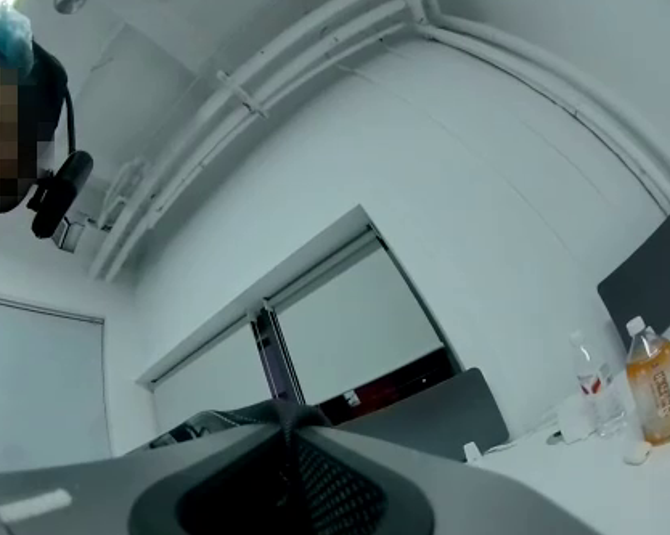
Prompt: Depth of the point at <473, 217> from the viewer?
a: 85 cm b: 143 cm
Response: a

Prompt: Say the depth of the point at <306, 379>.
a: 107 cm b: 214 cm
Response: a

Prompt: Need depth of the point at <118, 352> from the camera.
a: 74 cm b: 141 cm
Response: b

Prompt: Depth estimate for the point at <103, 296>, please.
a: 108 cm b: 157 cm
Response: b

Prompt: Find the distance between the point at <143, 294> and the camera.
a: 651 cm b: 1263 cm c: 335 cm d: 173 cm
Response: d

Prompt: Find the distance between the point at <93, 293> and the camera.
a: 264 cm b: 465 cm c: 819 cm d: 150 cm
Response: d

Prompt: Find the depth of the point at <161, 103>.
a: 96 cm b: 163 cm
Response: b

